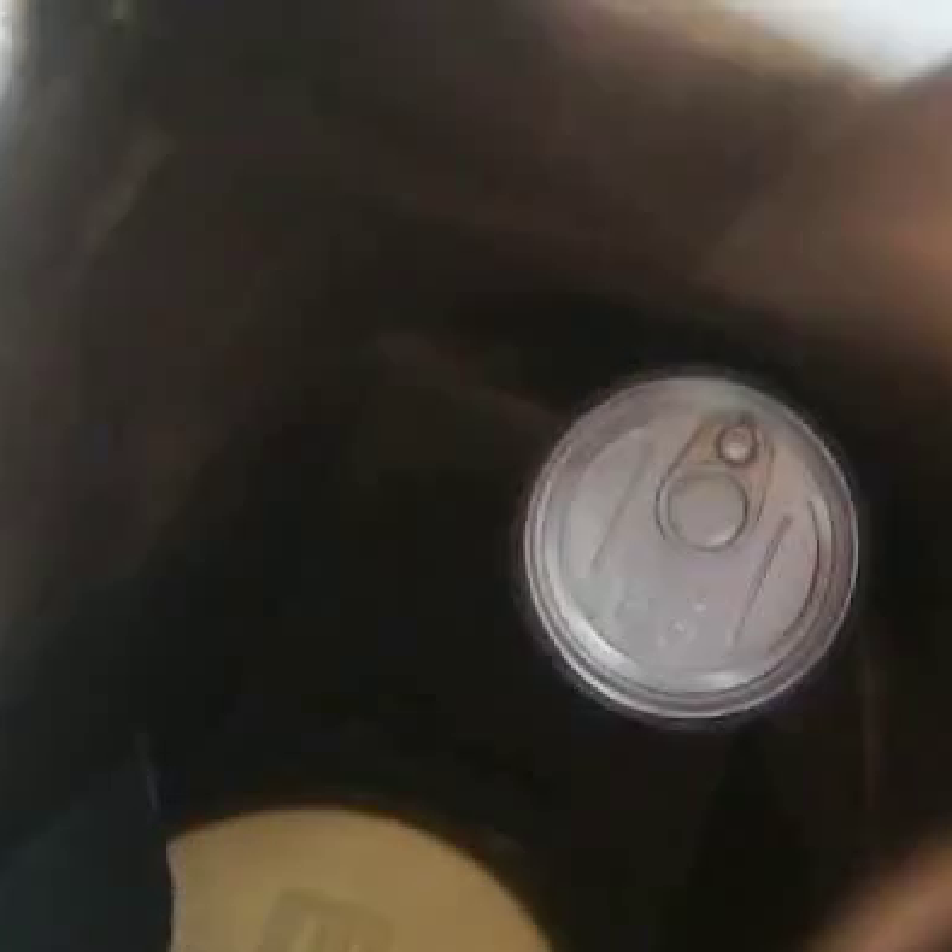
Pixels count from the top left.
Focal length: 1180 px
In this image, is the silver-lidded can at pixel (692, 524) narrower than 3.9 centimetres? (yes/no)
no
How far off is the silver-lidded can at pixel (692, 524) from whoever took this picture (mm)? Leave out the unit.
241
